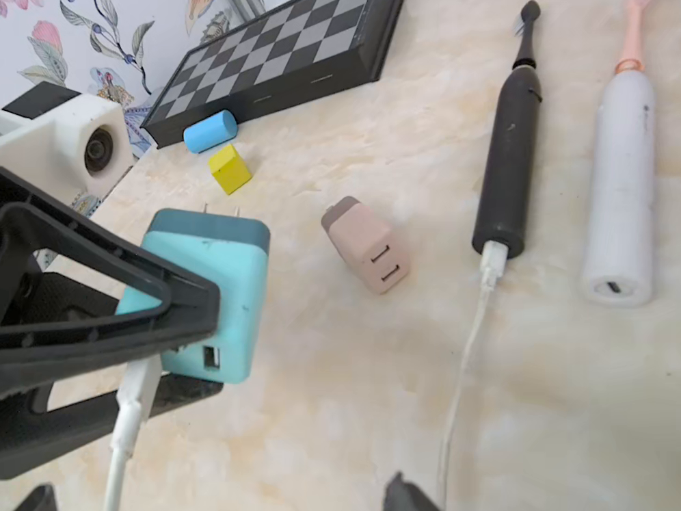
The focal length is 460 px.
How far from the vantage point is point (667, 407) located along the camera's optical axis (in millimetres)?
217

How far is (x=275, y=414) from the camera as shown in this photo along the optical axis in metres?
0.276

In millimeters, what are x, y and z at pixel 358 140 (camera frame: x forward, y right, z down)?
(403, 10, -91)

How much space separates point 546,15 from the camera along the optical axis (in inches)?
15.72

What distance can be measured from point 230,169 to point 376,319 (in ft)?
0.712

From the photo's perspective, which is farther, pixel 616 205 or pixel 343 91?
pixel 343 91

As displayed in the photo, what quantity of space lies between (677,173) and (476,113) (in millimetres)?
125

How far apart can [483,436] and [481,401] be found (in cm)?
1.6

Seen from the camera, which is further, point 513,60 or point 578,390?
point 513,60

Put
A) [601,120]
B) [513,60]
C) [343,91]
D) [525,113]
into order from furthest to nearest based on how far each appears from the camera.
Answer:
[343,91] > [513,60] > [525,113] > [601,120]

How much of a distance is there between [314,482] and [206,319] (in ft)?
0.510

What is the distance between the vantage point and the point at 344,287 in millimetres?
315

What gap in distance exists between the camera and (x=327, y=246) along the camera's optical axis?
1.129 feet

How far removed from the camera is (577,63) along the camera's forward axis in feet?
1.160

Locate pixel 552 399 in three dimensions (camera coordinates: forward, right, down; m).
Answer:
(0.231, 0.088, 0.059)

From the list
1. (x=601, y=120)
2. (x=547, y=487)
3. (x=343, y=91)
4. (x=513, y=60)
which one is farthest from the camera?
(x=343, y=91)

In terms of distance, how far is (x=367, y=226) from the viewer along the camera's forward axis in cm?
28.2

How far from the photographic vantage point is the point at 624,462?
210 millimetres

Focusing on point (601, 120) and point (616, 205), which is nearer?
point (616, 205)

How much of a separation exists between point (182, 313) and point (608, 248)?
0.200 meters

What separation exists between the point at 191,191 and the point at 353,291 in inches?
10.04

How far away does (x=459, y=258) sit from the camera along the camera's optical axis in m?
0.295

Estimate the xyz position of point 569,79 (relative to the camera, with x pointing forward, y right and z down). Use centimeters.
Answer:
(34.8, 14.2, -10.8)
